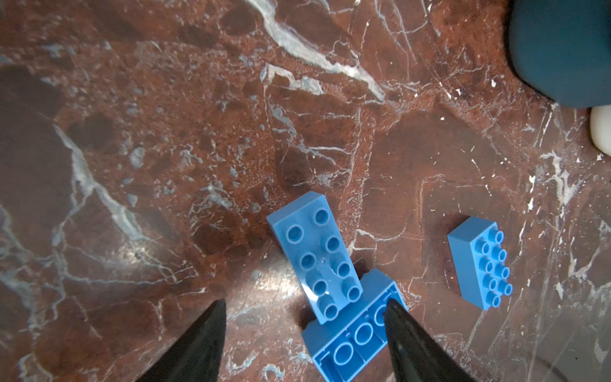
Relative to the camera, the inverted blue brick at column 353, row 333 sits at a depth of 12.8 centimeters.
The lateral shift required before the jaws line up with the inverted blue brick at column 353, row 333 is 3.0 centimeters to the right.
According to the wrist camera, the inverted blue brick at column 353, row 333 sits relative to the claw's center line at 4.1 centimeters down.
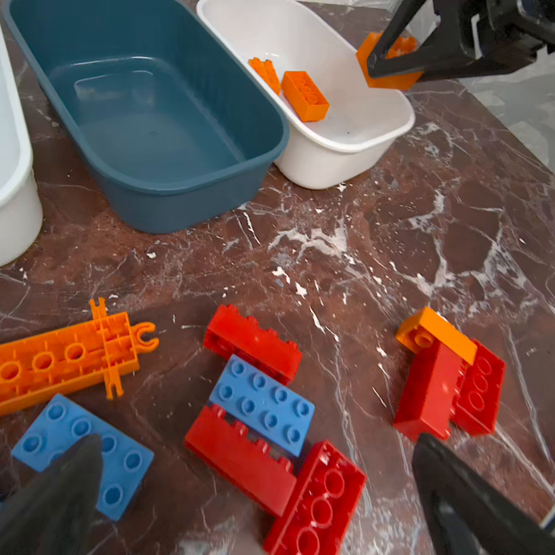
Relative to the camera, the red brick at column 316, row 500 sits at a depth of 17.7 centimeters.
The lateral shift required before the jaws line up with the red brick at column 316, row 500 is 3.5 centimeters to the right.
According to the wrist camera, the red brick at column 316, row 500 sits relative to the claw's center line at 9.9 centimeters down.
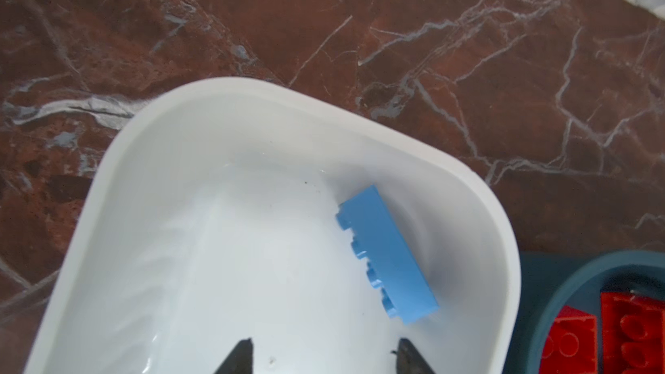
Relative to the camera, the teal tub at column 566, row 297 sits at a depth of 10.9 centimeters.
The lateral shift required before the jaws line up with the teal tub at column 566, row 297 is 9.9 centimeters to the right.
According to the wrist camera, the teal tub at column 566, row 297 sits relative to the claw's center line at 0.6 centimeters up.
